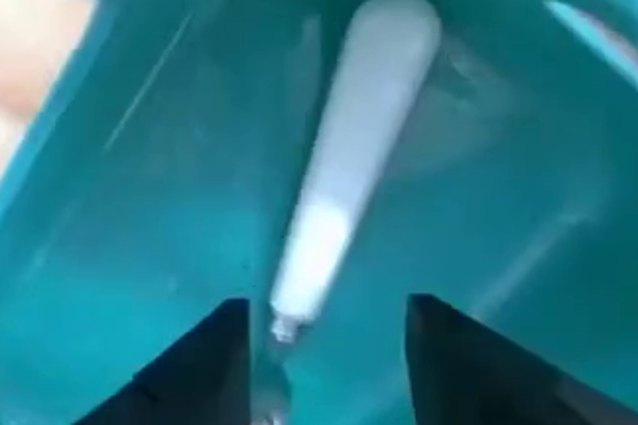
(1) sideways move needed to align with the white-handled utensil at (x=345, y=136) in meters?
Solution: right 0.007 meters
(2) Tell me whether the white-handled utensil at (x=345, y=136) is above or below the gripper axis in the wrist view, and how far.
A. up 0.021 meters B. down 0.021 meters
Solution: A
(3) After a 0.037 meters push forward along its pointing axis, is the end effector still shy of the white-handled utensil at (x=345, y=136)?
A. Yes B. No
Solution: A
